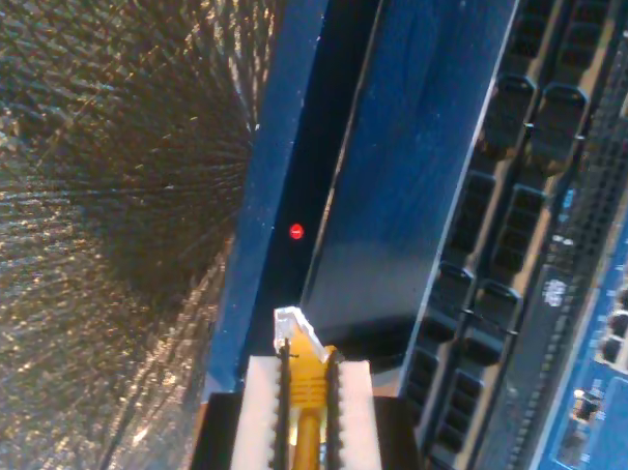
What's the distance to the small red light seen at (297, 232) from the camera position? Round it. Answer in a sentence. From the lens, the small red light seen at (297, 232) is about 46 centimeters away.
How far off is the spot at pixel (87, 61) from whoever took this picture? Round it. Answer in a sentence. In this image, the depth of the spot at pixel (87, 61) is roughly 28 centimeters.
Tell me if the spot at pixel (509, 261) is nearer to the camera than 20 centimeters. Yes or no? No.
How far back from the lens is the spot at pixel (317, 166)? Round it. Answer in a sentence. The z-distance from the camera to the spot at pixel (317, 166) is 43 centimeters.
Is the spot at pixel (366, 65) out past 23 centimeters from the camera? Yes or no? Yes.
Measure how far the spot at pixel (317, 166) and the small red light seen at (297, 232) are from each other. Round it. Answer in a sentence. The spot at pixel (317, 166) and the small red light seen at (297, 232) sit about 5 centimeters from each other.
